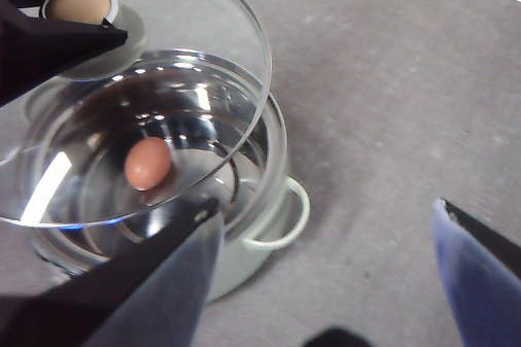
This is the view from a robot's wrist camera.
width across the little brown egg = 5 cm
